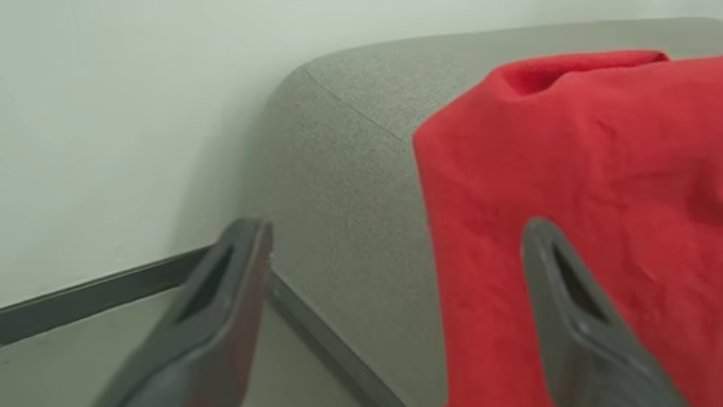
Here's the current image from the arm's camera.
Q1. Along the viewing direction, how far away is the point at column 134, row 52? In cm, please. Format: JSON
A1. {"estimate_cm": 61}

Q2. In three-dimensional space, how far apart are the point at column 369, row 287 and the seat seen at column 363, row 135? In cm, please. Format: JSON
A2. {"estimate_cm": 14}

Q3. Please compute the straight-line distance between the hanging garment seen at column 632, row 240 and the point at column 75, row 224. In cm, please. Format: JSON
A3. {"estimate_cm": 63}

